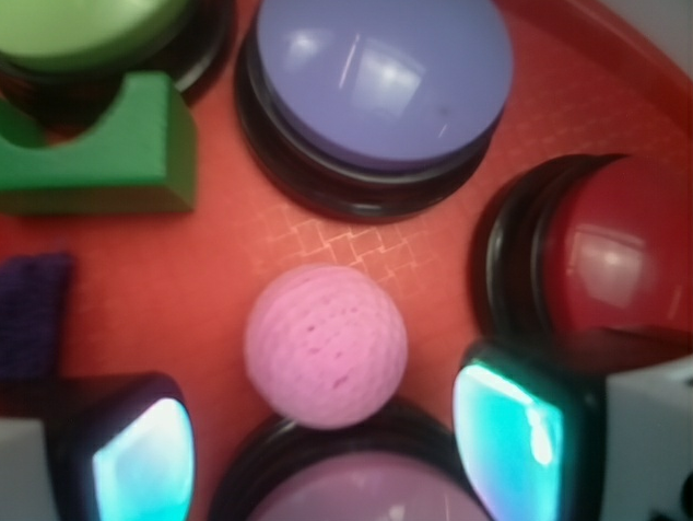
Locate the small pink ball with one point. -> [326, 345]
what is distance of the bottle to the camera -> I can't answer that: there isn't a bottle in the photo.
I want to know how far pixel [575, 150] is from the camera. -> 139mm
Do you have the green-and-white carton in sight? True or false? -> false
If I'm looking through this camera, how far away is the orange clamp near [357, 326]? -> I can't spot any orange clamp.
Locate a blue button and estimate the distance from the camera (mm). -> [380, 81], 90mm
